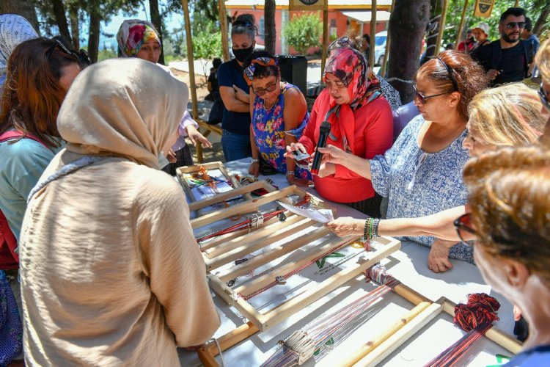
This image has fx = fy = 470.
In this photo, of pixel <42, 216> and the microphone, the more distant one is the microphone.
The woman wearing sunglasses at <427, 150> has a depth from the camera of 5.9 feet.
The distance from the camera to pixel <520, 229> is 2.8 feet.
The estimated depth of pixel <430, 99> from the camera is 5.8 feet.
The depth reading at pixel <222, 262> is 5.6 feet.
